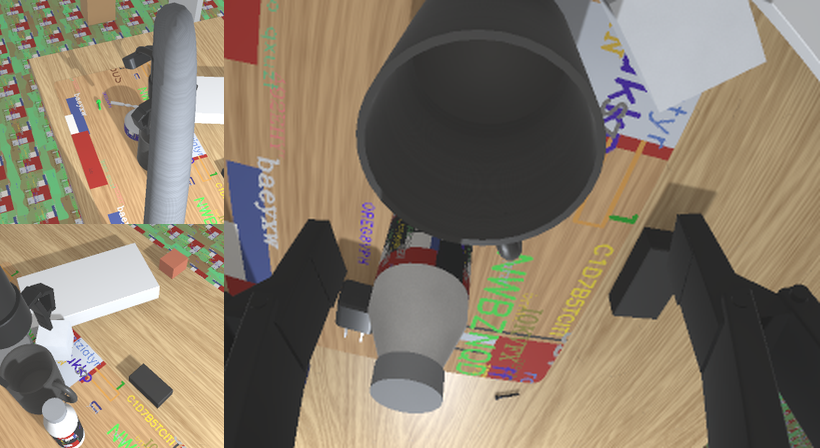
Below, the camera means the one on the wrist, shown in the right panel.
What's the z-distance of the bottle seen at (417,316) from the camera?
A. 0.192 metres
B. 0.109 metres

A. 0.192 metres

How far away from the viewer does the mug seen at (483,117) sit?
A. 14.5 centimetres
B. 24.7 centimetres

B. 24.7 centimetres

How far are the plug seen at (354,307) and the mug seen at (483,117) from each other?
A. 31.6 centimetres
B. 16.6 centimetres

B. 16.6 centimetres

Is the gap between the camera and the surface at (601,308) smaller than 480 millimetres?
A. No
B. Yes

B. Yes

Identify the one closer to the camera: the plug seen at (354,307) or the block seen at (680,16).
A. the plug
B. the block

B. the block

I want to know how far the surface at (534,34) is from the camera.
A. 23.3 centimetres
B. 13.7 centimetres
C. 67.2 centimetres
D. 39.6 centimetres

B. 13.7 centimetres

